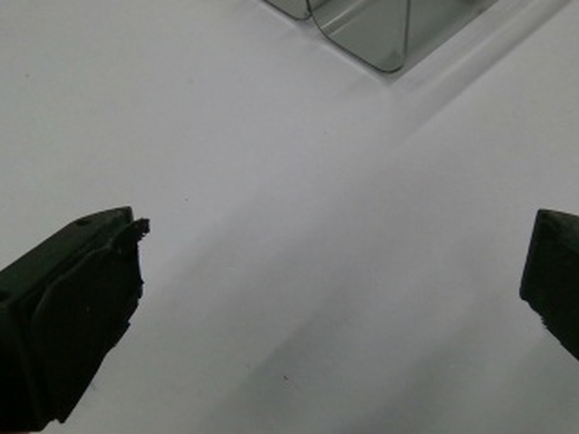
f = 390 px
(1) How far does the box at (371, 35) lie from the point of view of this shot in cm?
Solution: 18.7 cm.
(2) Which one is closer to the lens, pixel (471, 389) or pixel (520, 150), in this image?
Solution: Pixel (471, 389).
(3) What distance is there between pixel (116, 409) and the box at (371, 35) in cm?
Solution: 18.8 cm.
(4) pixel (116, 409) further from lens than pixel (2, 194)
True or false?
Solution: False.
